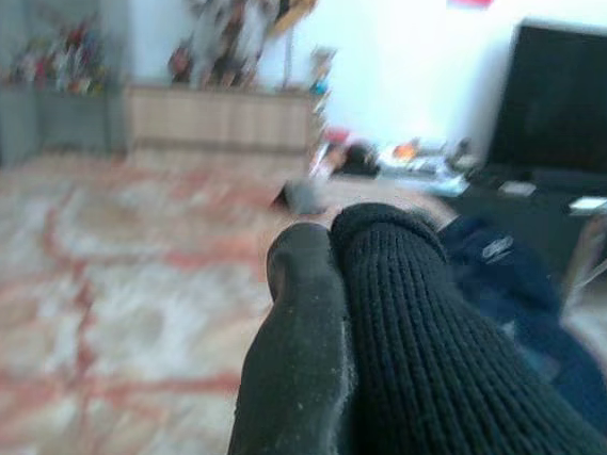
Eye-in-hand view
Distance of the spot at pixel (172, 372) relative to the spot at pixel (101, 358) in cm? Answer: It's about 5.1 cm.
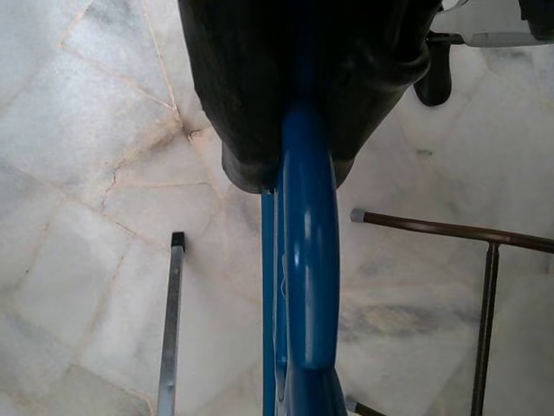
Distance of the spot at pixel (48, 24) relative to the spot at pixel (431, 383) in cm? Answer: It's about 98.7 cm.
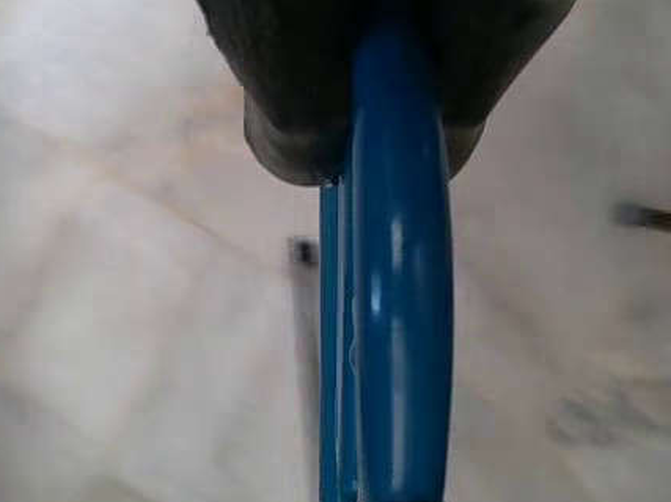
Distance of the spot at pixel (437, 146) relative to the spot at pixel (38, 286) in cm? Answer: It's about 65.7 cm.
